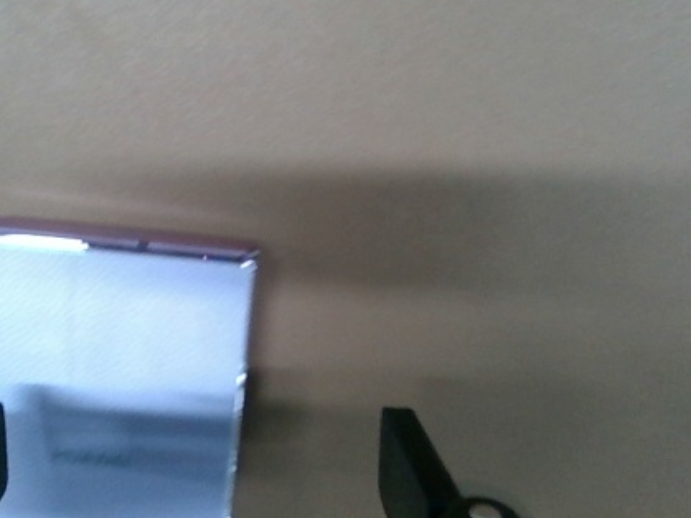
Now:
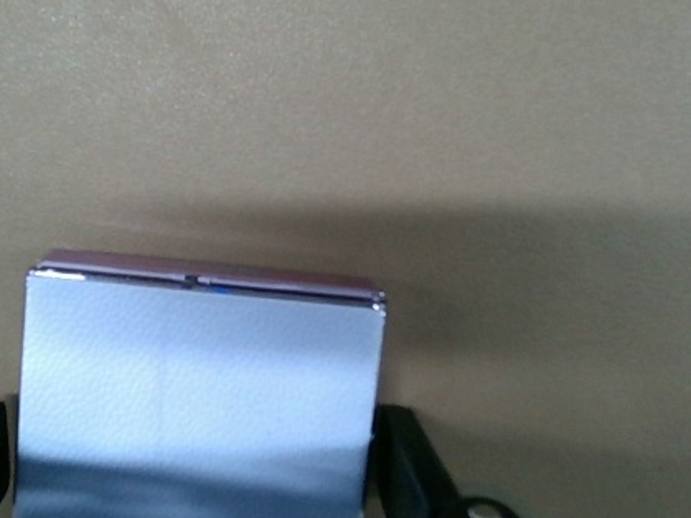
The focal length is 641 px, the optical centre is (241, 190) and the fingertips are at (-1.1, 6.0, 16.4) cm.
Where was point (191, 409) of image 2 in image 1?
[96, 347]
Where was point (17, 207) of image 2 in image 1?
out of view
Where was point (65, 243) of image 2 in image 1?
out of view
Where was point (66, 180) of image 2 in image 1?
out of view
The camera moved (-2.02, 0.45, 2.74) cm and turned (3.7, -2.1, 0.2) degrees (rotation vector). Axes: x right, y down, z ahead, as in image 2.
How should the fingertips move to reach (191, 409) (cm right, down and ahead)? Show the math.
In image 1: (96, 347)
Lens distortion: small
Without the rotation = (96, 347) rotated by (-3.7, 2.1, -0.2) degrees = (119, 391)
Shift in x = 119 − 191 = -72 px
Pixels from centre = 119 − 241 = -122 px
Depth = (focal length × move right − pixels from centre × move ahead) ÷ shift = (641 × (-2.02) − (-122) × 2.74) ÷ (-72) = (-1294.82 − (-334.28)) ÷ (-72) = -960.54 ÷ (-72) = 13.3 cm
Right of the camera = (x − centre x) × depth ÷ focal length = (191 − 241) × 13.3 ÷ 641 = -1.0 cm
Down from the camera = (y − centre y) × depth ÷ focal length = (409 − 190) × 13.3 ÷ 641 = 4.5 cm
From the fingertips = (right, down, depth) − fingertips = (-1.0, 4.5, 13.3) − (-1.1, 6.0, 16.4) = (0.1, -1.5, -3.1) cm
Would closing now pinch that exact spot? maybe
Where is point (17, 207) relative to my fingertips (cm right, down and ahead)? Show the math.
In image 1: out of view, so can't triangulate
Estimated depth ≈ 14.9 cm
Right of the camera = (x − centre x) × depth ÷ focal length = (17 − 241) × 14.9 ÷ 641 = -5.2 cm
Down from the camera = (y − centre y) × depth ÷ focal length = (207 − 190) × 14.9 ÷ 641 = 0.4 cm
From the fingertips = (right, down, depth) − fingertips = (-5.2, 0.4, 14.9) − (-1.1, 6.0, 16.4) = (-4.1, -5.6, -1.5) cm
Would closing now pinch that exact spot? no
